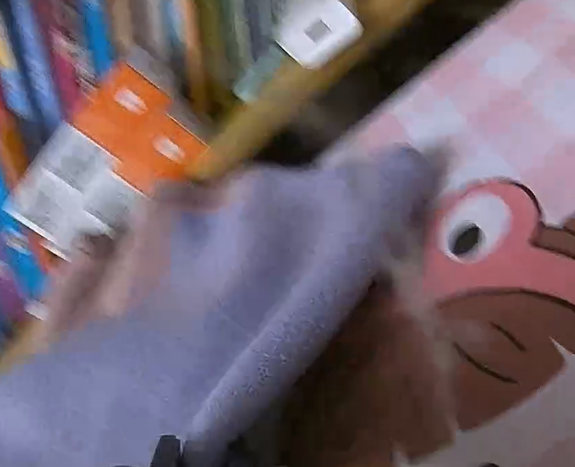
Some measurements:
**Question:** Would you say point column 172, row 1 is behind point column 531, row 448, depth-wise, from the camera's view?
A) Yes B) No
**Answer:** A

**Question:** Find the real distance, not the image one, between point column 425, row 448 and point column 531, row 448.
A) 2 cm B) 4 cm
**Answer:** B

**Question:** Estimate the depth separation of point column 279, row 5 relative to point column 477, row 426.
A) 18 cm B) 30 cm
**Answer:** A

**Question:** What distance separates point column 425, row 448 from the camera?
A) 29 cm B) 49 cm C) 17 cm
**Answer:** C

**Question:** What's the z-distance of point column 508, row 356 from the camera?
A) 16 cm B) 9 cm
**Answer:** A

